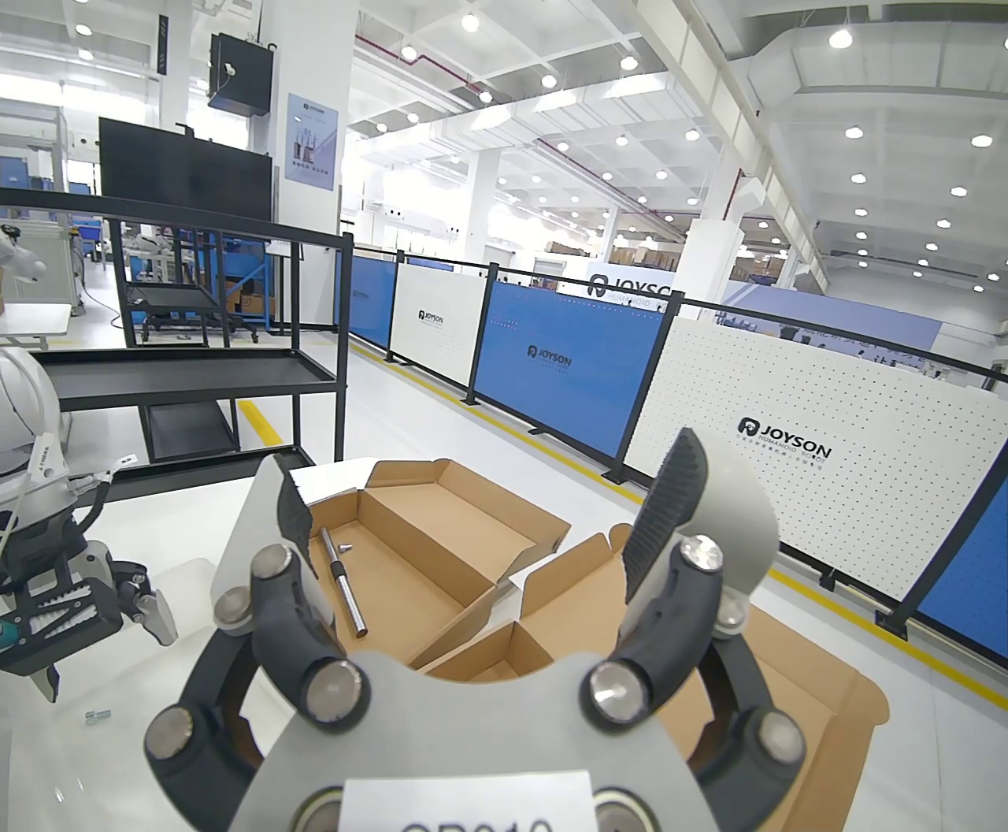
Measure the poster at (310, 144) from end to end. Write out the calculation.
Actual span ≈ 54.6 cm
Edge pixels: (309, 184), (313, 102)
Span in pixels = √((313 - 309)² + (184 - 102)²) = 82 px
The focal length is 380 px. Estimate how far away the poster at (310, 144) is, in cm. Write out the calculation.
Depth = focal length · actual span / span in pixels = 380 · 54.6 / 82 = 253.0 cm
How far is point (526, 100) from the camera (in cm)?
406.5
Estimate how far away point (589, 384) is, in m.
2.173
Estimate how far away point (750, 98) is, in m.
3.076
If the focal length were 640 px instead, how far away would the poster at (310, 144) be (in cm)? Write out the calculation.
Depth = focal length · actual span / span in pixels = 640 · 54.6 / 82 = 426.1 cm
